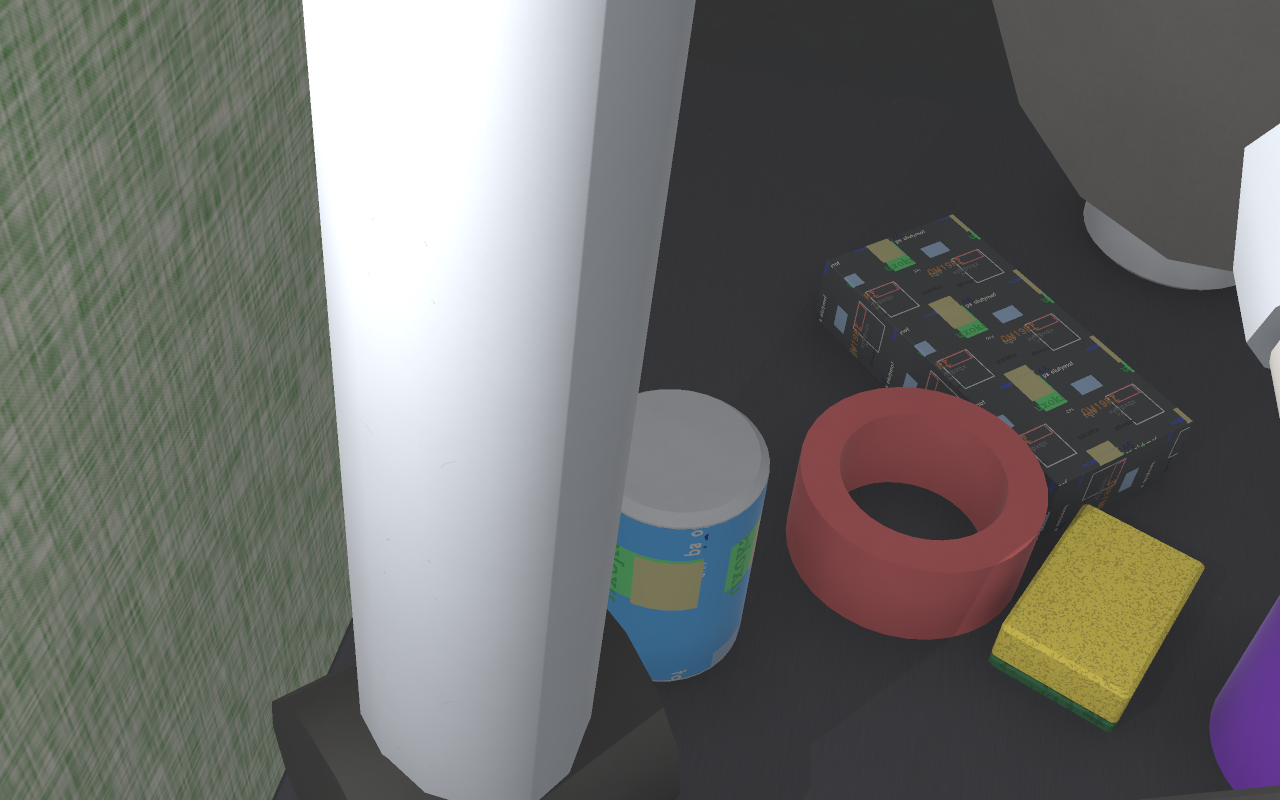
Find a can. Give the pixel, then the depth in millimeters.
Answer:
(687, 530), 554 millimeters

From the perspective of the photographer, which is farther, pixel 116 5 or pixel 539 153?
pixel 116 5

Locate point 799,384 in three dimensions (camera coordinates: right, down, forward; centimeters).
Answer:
(8.3, -0.8, 76.5)

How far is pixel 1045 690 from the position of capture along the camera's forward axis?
63.4cm

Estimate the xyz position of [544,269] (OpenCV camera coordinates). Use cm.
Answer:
(-1.8, -2.5, 27.6)

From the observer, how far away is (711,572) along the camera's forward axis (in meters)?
0.578

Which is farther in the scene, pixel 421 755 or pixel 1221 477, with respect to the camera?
pixel 1221 477

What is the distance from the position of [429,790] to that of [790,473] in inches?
13.03

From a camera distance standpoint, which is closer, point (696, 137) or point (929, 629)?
point (929, 629)

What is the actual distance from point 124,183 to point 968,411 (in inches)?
16.69

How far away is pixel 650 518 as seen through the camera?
21.80 inches

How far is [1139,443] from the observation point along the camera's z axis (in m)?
0.694

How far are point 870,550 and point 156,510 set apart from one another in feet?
1.406

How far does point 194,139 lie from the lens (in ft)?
2.594

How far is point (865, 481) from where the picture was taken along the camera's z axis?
71.6 centimetres

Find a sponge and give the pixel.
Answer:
[1095, 616]

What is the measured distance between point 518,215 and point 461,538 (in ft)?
0.323

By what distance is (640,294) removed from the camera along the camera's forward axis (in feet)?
1.007

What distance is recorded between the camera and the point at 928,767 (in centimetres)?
60.9
